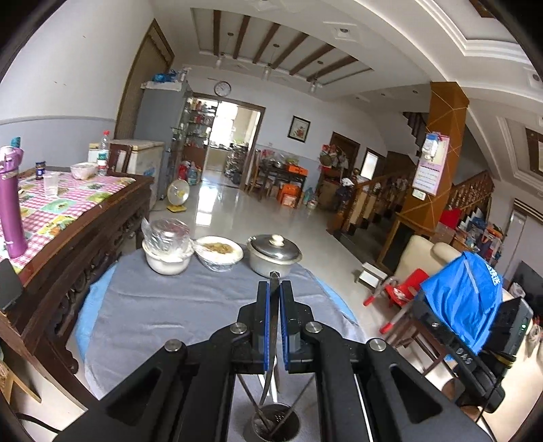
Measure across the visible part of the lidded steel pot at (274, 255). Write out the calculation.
Physical size ≈ 20.3 cm
Edges: (249, 256), (302, 256)
Apparent size = 302 - 249 = 53 px
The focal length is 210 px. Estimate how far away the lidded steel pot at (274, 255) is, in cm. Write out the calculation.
Depth = focal length · physical size / apparent size = 210 · 20.3 / 53 = 80.4 cm
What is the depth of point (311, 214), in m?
4.42
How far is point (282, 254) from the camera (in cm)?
76.1
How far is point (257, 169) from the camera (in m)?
4.63
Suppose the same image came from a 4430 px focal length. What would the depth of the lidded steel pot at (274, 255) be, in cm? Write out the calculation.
Depth = focal length · physical size / apparent size = 4430 · 20.3 / 53 = 1696.8 cm
